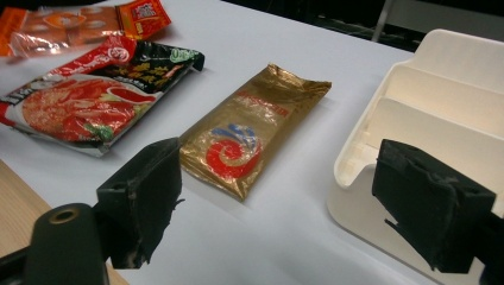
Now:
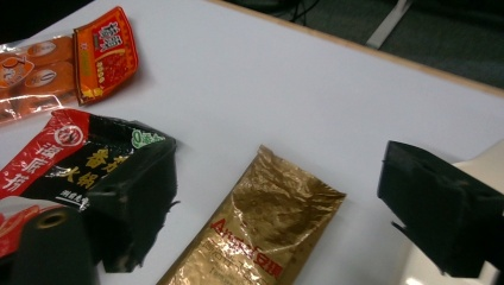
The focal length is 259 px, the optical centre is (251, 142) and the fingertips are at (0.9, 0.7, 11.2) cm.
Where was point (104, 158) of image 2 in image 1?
[146, 67]
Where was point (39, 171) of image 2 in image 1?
[97, 66]
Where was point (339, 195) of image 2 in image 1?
[326, 85]
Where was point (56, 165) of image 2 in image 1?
[110, 66]
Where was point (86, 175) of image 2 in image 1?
[133, 73]
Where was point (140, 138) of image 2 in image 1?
[178, 54]
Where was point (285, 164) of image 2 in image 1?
[286, 73]
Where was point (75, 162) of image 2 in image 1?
[124, 67]
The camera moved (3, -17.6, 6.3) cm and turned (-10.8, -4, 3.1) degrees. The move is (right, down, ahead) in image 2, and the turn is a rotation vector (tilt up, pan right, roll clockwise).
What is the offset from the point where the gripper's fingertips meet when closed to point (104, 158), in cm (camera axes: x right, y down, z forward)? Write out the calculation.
In image 1: (146, 67)
Lens distortion: small
Without the rotation = (146, 67) rotated by (10.8, 4, -3.1) degrees = (154, 19)
Disparity in y = 19 - 158 = -139 px
Pixels from centre = 19 - 142 = -123 px
Depth = (focal length * move down - pixels from centre * move ahead) / disparity = (259 * (-17.6) - (-123) * 6.3) / (-139) = (-4558.4 - (-774.9)) / (-139) = -3783.5 / (-139) = 27.2 cm
Right of the camera ~ -15.6 cm
Down from the camera ~ 1.7 cm
Offset = (right, down, depth) - fingertips = (-15.6, 1.7, 27.2) - (0.9, 0.7, 11.2) = (-16.5, 1.0, 16.0) cm
If I closed now, would that point be between the fingertips? no
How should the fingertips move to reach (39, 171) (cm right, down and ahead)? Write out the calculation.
In image 1: (97, 66)
Lens distortion: small
Without the rotation = (97, 66) rotated by (10.8, 4, -3.1) degrees = (105, 22)
Disparity in y = 22 - 171 = -149 px
Pixels from centre = 22 - 142 = -120 px
Depth = (focal length * move down - pixels from centre * move ahead) / disparity = (259 * (-17.6) - (-120) * 6.3) / (-149) = (-4558.4 - (-756)) / (-149) = -3802.4 / (-149) = 25.5 cm
Right of the camera = (x - centre x) * depth / focal length = (39 - 251) * 25.5 / 259 = -20.9 cm
Down from the camera = (y - centre y) * depth / focal length = (171 - 142) * 25.5 / 259 = 2.9 cm
Offset = (right, down, depth) - fingertips = (-20.9, 2.9, 25.5) - (0.9, 0.7, 11.2) = (-21.8, 2.2, 14.3) cm
If I closed now, would that point be between the fingertips? no
